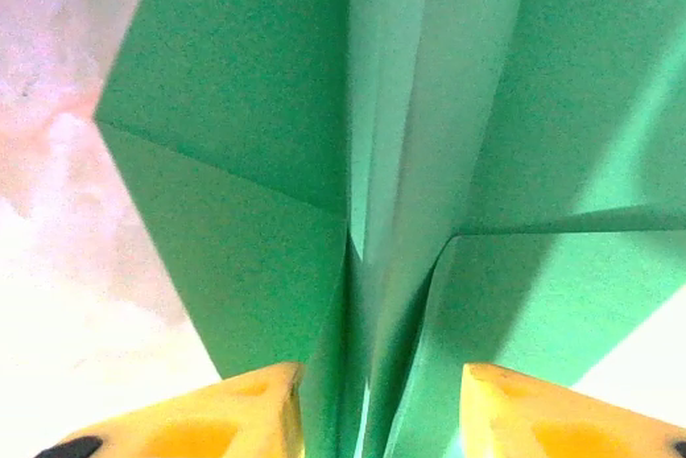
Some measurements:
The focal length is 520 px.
Q: from the fingertips, is the bright green paper sheet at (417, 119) under 0.07m away
Reply YES or NO.
A: YES.
